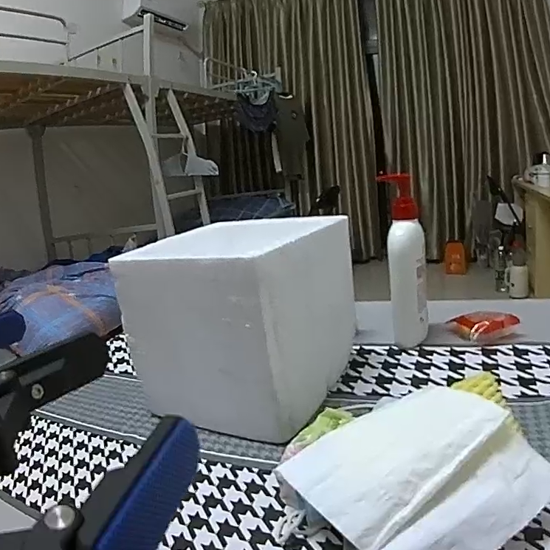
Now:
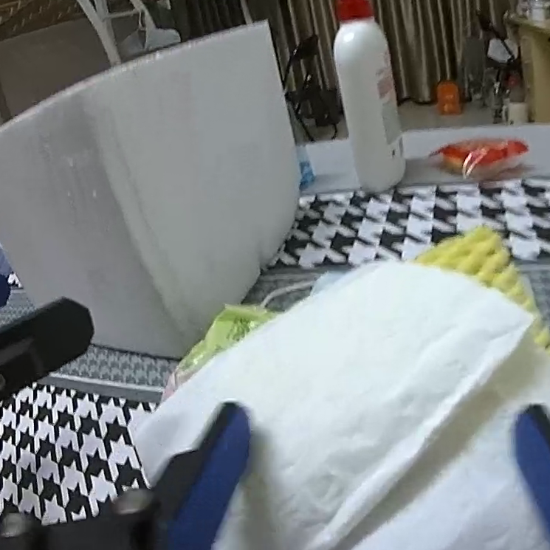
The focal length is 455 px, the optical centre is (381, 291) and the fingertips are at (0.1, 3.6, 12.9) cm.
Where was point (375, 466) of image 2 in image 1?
[432, 476]
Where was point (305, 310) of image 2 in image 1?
[380, 412]
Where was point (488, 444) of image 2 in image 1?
[484, 472]
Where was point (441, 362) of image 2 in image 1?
[465, 430]
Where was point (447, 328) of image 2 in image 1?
[469, 416]
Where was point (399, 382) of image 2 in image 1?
[445, 438]
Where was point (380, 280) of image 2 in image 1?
[426, 396]
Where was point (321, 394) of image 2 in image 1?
[403, 445]
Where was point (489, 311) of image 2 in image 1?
[488, 410]
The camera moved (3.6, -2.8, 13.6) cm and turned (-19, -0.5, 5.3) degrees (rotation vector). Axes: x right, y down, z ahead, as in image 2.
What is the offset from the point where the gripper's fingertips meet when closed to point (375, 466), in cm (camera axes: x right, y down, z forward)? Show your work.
In image 1: (432, 476)
Lens distortion: too large to triangulate
Estimated depth ≈ 11.1 cm
Right of the camera ≈ -0.1 cm
Down from the camera ≈ 4.5 cm
Offset = (right, down, depth) − fingertips = (-0.1, 4.5, 11.1) − (0.1, 3.6, 12.9) = (-0.2, 0.9, -1.8) cm
Between the fingers? yes
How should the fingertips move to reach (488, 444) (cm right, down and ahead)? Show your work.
In image 1: (484, 472)
Lens distortion: too large to triangulate
Estimated depth ≈ 11.7 cm
Right of the camera ≈ 2.9 cm
Down from the camera ≈ 4.2 cm
Offset = (right, down, depth) − fingertips = (2.9, 4.2, 11.7) − (0.1, 3.6, 12.9) = (2.8, 0.6, -1.2) cm
Between the fingers? maybe
